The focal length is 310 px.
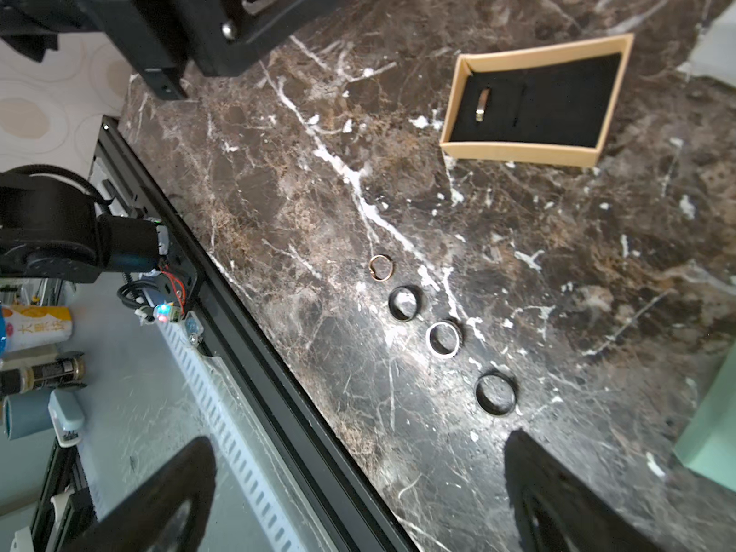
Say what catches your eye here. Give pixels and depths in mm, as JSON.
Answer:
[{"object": "table", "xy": [586, 286], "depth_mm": 166}, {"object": "open box", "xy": [520, 151], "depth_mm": 164}]

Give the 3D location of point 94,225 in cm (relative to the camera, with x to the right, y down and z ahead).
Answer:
(-29.3, -5.1, 31.9)

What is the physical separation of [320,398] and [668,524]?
0.693 ft

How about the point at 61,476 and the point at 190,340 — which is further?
the point at 61,476

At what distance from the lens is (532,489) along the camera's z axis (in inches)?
3.21

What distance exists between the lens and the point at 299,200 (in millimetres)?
274

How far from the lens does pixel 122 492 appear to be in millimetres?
453

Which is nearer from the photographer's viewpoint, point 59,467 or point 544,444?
point 544,444

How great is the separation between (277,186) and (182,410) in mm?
278

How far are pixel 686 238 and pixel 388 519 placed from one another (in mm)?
236

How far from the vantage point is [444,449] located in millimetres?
204

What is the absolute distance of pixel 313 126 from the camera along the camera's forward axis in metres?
0.266

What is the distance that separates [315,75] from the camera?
10.47 inches

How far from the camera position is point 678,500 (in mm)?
147

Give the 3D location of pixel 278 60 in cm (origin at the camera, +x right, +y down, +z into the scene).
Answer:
(-8.5, -19.2, 29.0)

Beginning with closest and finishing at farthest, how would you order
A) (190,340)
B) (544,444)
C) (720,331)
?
(720,331) → (544,444) → (190,340)

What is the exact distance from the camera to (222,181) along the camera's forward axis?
33.5 cm

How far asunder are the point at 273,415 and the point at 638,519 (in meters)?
0.258
